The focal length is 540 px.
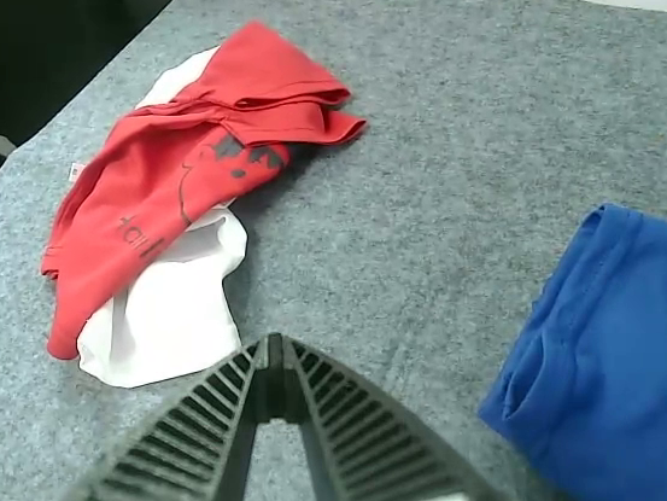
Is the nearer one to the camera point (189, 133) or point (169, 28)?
point (189, 133)

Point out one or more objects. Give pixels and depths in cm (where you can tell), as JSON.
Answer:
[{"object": "blue shirt", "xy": [618, 365]}, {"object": "white shirt", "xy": [174, 312], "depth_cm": 31.7}, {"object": "red shirt", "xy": [189, 172], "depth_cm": 36.2}]

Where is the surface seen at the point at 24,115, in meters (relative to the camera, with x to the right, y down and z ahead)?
(-0.436, -0.191, 0.760)

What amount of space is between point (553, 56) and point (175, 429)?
431 millimetres

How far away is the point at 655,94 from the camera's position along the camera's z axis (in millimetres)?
392

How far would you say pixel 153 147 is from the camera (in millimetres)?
391

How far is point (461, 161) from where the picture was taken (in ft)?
1.259

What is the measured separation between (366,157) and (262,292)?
0.426ft

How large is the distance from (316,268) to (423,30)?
256 millimetres

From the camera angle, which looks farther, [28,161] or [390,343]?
[28,161]

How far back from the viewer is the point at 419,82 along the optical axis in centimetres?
44.0

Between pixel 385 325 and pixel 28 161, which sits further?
pixel 28 161

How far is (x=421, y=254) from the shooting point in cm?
34.4

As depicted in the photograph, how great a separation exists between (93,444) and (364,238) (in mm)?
203

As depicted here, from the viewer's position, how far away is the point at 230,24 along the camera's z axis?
1.747 ft

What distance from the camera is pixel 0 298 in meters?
0.375

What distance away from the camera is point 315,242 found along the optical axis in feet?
1.186

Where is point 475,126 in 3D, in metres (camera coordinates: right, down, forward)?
(0.104, -0.090, 0.402)
